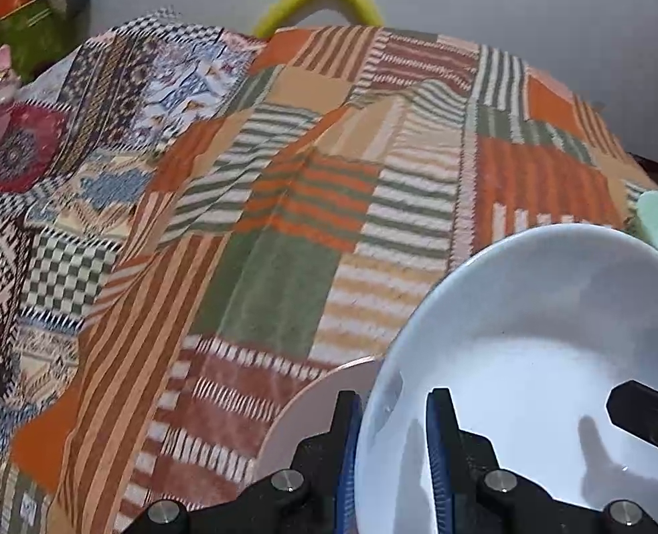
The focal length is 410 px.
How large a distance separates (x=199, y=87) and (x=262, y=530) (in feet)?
2.373

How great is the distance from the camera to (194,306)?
1.039 ft

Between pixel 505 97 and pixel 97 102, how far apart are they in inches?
29.73

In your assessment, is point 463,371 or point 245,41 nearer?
point 463,371

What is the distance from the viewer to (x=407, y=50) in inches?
26.93

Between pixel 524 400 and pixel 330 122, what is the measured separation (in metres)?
0.423

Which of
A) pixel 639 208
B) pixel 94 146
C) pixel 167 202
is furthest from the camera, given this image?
pixel 94 146

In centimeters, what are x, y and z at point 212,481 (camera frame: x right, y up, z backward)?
(-7.5, -12.6, -21.7)

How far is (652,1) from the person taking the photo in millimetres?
1053

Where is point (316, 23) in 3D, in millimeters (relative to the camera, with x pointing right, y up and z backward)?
(-81, 895, -1324)

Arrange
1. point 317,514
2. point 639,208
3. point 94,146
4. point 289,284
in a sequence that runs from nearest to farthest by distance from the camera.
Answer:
1. point 317,514
2. point 289,284
3. point 639,208
4. point 94,146

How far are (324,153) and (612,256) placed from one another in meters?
0.327

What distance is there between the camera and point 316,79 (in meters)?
0.625

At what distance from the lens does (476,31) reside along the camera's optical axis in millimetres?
1327

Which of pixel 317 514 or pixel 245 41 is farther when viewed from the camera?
pixel 245 41

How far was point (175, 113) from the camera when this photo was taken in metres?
0.625

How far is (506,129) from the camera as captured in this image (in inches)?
21.50

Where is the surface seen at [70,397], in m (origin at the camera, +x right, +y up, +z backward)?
(-0.284, -0.130, -0.362)

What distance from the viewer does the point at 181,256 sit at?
0.359 meters

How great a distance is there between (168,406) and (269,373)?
3.14 inches

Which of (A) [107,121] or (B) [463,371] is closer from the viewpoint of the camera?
(B) [463,371]

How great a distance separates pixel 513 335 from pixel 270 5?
4.982ft

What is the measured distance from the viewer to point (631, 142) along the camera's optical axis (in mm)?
1667
